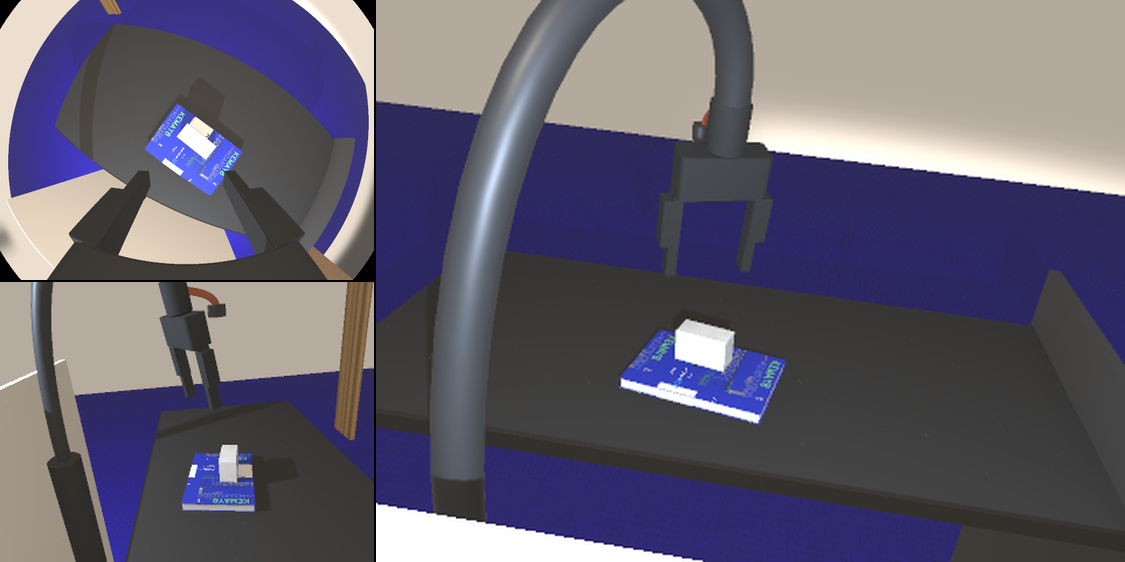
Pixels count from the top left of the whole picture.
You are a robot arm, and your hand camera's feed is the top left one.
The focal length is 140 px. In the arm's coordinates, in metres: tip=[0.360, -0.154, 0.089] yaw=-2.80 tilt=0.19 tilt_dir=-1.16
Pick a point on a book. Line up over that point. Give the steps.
Book: at (187, 157)
Where the gripper would land: (187, 159)
Offset right in the image ≈ -0.001 m
Offset up in the image ≈ 0.007 m
Image right, in the arm's axes = (cos(yaw), sin(yaw)) = (cos(-2.80), sin(-2.80)) = (-0.942, -0.335)
Image up, in the arm's axes = (-sin(yaw), cos(yaw)) = (0.335, -0.942)
Move = offset right * image right + offset up * image up = -0.001 * (-0.942, -0.335) + 0.007 * (0.335, -0.942) = (0.003, -0.006) m
Target = tip + move = (0.360, -0.154) + (0.003, -0.006) = (0.363, -0.160) m
Length of the move = sqrt(0.003^2 + (-0.006)^2) = 0.007 m
Already lined up (within 0.02 m)? 0.007 < 0.02, so yes
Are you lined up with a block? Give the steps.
Block: at (196, 141)
Where the gripper would land: (187, 159)
Offset right in the image ≈ 0.019 m
Offset up in the image ≈ 0.045 m
Image right, in the arm's axes = (cos(yaw), sin(yaw)) = (cos(-2.80), sin(-2.80)) = (-0.942, -0.335)
Image up, in the arm's axes = (-sin(yaw), cos(yaw)) = (0.335, -0.942)
Move = offset right * image right + offset up * image up = 0.019 * (-0.942, -0.335) + 0.045 * (0.335, -0.942) = (-0.003, -0.049) m
Target = tip + move = (0.360, -0.154) + (-0.003, -0.049) = (0.357, -0.203) m
Length of the move = sqrt((-0.003)^2 + (-0.049)^2) = 0.049 m
Lined up (within 0.02 m)? 0.049 >= 0.02, so no
